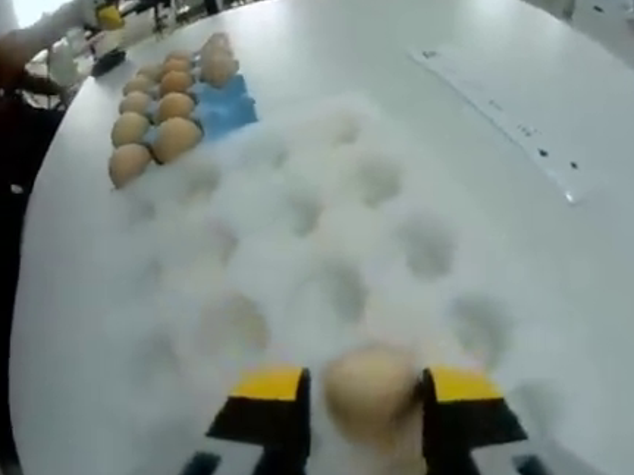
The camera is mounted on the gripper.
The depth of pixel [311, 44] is 36.7 cm.
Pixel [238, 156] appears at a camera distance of 20.5 cm.
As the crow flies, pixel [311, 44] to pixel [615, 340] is 46.6 cm.
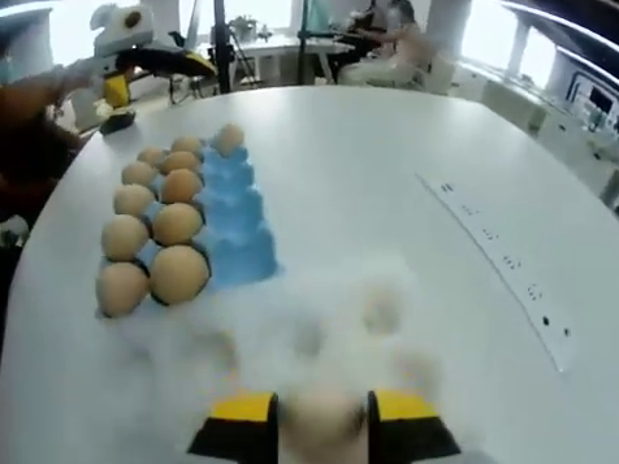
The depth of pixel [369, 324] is 15.3 cm.
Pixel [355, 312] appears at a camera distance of 15.7 cm.
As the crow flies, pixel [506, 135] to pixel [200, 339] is 77.5 cm.
